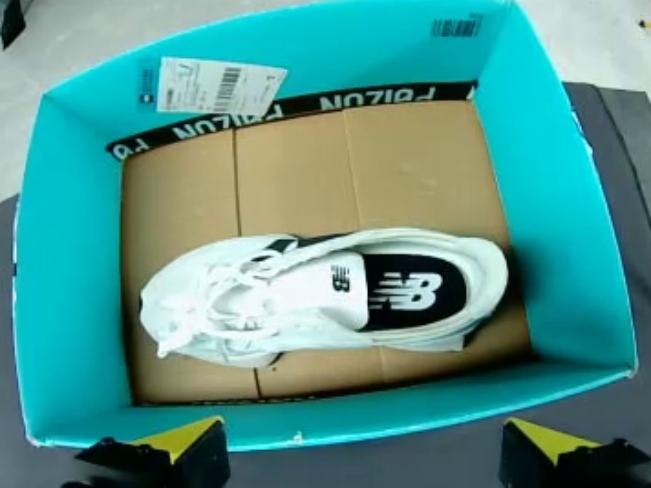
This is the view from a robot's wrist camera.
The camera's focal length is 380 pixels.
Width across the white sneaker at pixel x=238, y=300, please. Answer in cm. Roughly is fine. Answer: 7 centimetres
